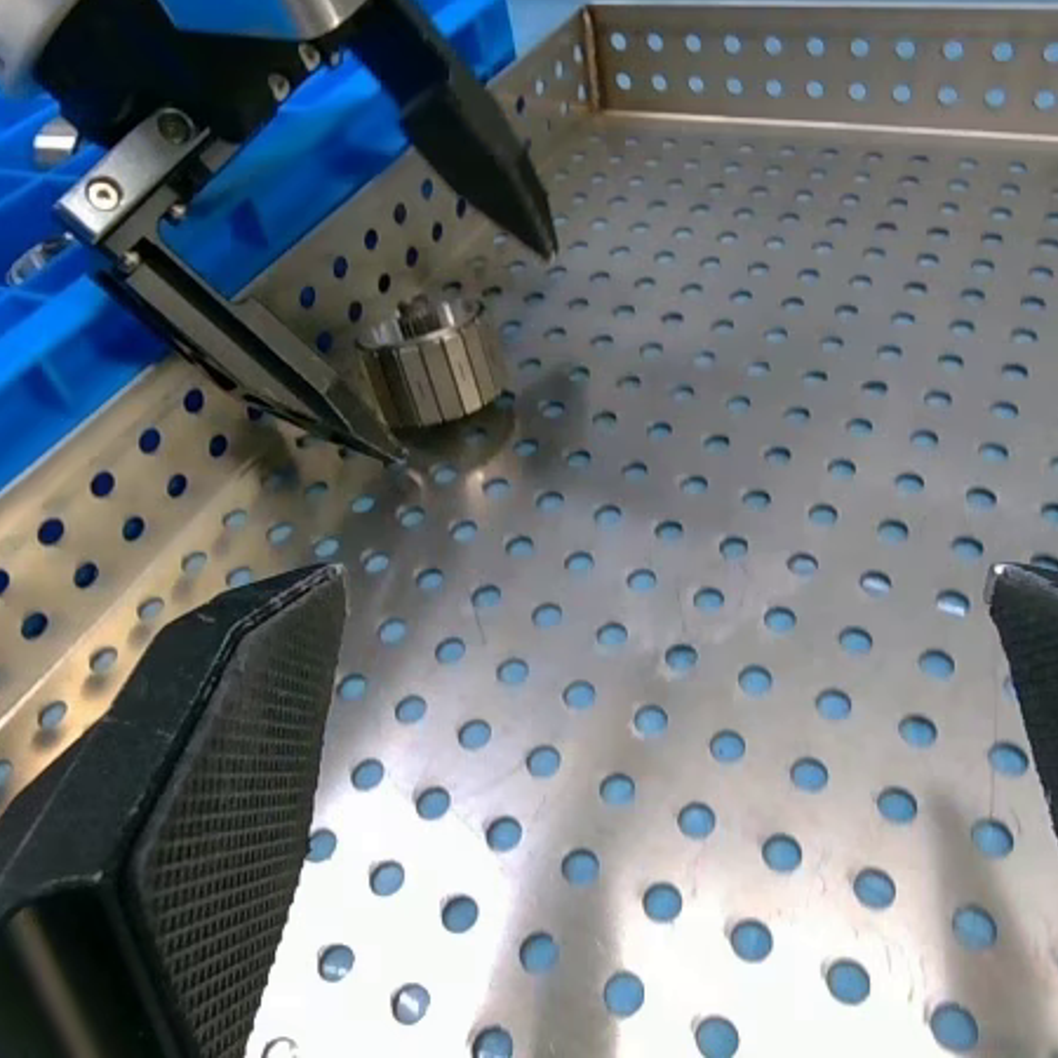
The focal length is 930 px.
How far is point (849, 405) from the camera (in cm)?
22.4
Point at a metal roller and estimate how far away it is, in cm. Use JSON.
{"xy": [436, 370], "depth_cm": 22.6}
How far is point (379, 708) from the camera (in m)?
0.18
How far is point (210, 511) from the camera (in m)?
0.23
